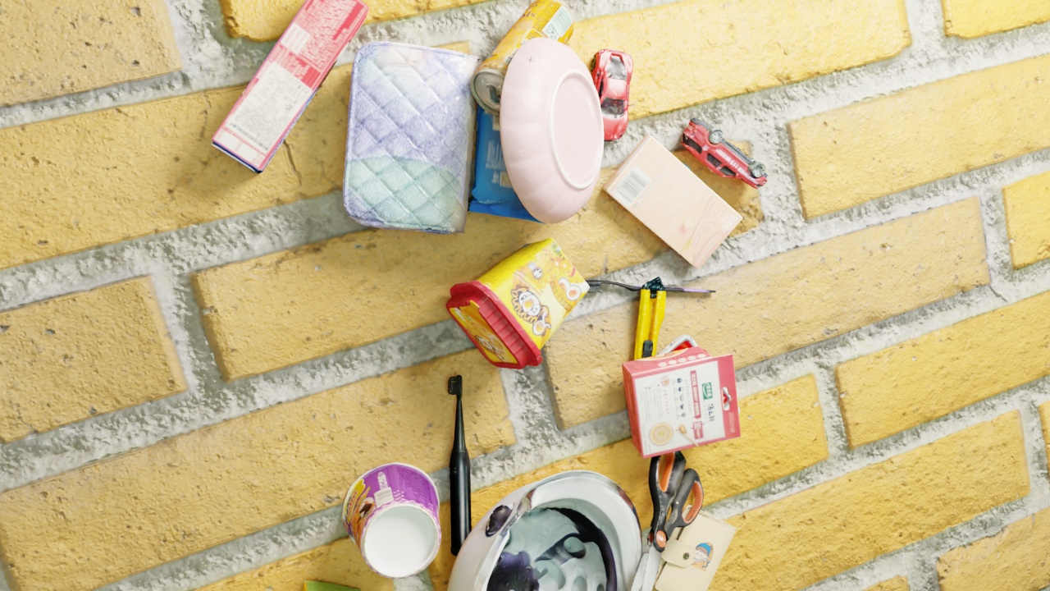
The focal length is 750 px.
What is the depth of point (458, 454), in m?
0.865
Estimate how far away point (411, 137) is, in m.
0.768
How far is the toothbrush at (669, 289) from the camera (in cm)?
93.0
